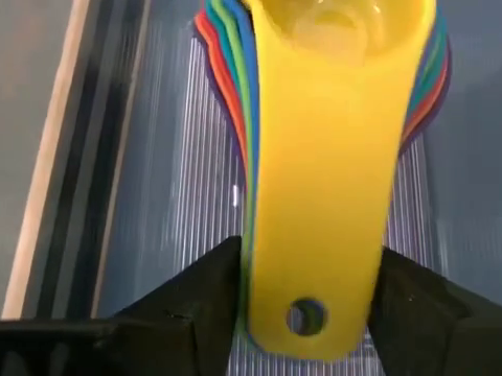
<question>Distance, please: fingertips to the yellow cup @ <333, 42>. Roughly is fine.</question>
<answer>0.06 m.</answer>
